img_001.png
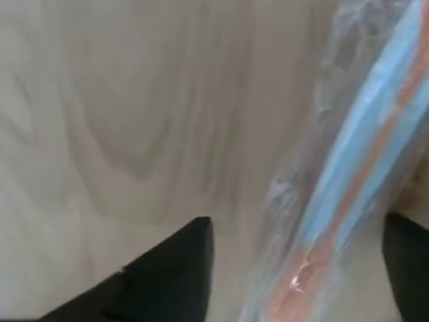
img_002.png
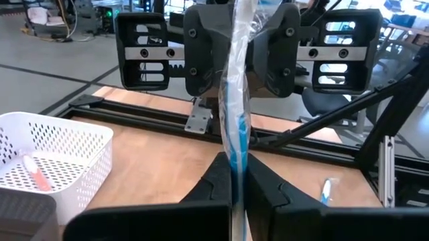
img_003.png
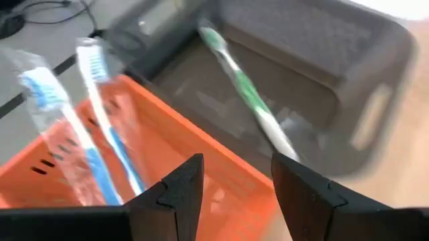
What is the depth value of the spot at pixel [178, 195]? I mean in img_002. 0.39 m
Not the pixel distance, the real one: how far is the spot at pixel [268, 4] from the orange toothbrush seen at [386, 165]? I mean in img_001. 0.05 m
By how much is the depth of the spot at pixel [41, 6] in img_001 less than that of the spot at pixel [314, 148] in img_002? 0.45 m
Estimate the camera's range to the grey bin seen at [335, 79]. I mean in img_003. 0.23 m
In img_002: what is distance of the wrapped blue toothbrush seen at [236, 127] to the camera 0.09 m
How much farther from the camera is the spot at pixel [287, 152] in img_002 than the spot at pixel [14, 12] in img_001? 0.42 m
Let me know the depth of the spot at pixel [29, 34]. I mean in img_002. 3.54 m
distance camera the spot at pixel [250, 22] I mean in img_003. 0.24 m
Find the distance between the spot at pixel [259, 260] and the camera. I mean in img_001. 0.13 m
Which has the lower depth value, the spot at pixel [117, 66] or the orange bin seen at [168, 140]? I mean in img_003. the spot at pixel [117, 66]
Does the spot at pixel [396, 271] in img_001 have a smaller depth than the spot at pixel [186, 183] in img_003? no
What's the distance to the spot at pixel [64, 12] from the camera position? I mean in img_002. 3.72 m
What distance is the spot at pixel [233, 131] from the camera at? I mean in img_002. 0.09 m
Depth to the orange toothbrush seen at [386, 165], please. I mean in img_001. 0.10 m
